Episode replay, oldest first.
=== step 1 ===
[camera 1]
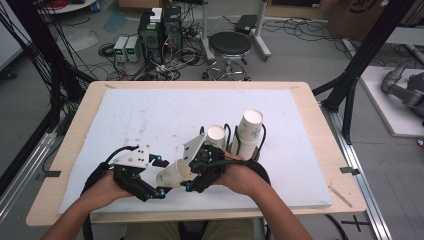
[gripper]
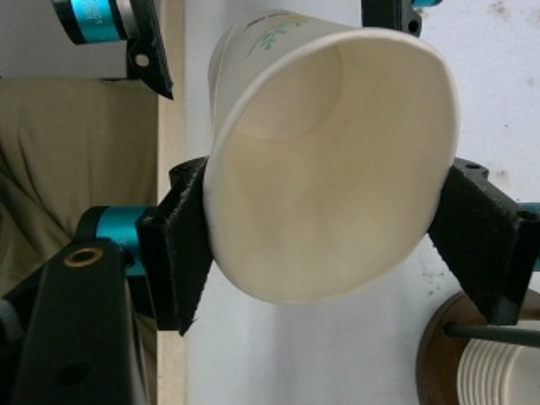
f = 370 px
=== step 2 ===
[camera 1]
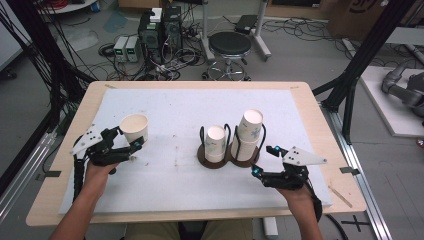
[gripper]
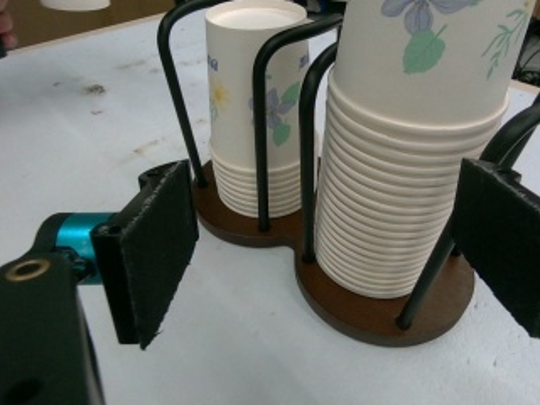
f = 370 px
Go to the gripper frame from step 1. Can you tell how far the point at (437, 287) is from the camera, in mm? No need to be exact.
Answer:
216
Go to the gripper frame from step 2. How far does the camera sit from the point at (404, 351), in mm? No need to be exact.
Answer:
187
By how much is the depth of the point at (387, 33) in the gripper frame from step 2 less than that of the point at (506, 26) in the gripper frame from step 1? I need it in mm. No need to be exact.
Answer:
162
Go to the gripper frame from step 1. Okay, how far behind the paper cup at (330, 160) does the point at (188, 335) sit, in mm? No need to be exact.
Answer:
68
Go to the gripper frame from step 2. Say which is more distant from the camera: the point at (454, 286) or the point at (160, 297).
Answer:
point at (454, 286)
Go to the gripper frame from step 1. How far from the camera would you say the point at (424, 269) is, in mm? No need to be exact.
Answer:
219
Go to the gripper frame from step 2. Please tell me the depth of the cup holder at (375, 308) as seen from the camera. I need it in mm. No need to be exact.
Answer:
194
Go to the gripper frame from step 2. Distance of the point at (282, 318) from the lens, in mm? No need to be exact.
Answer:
205
